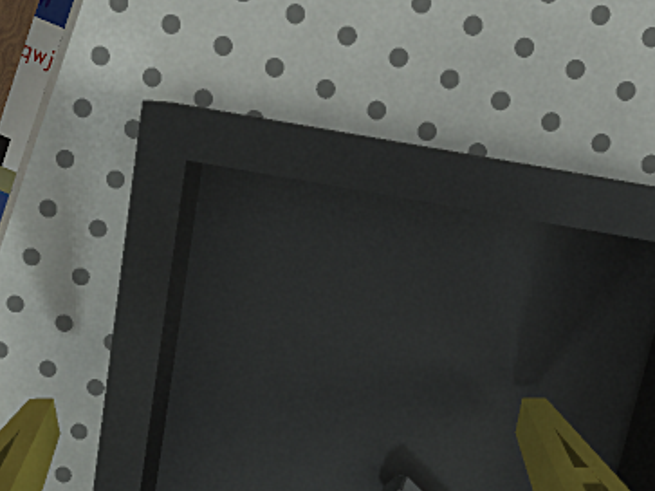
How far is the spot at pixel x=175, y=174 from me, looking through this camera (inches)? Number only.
4

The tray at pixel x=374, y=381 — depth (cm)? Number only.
12

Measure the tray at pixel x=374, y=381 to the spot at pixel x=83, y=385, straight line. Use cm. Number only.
5

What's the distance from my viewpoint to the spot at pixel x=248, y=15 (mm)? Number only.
118

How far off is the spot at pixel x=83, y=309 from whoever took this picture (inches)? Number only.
5

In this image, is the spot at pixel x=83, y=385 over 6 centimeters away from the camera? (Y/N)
Y

